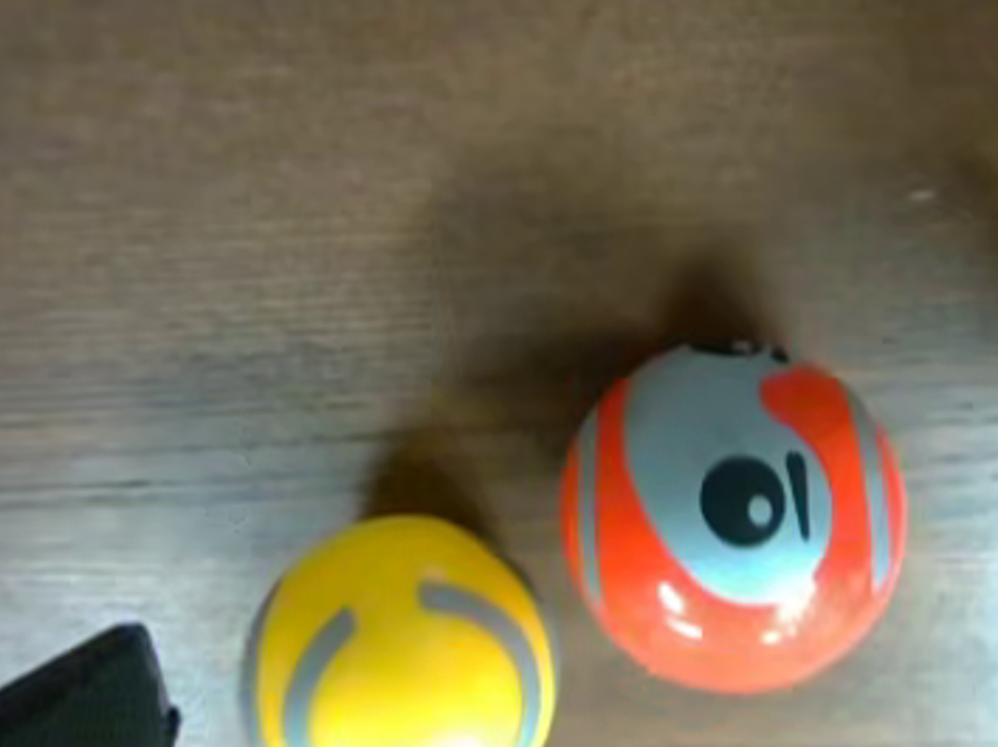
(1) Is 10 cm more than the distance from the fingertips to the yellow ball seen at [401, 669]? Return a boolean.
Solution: True
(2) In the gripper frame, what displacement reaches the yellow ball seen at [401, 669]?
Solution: 3.5 cm to the left, then 4.6 cm down, then 4.5 cm forward
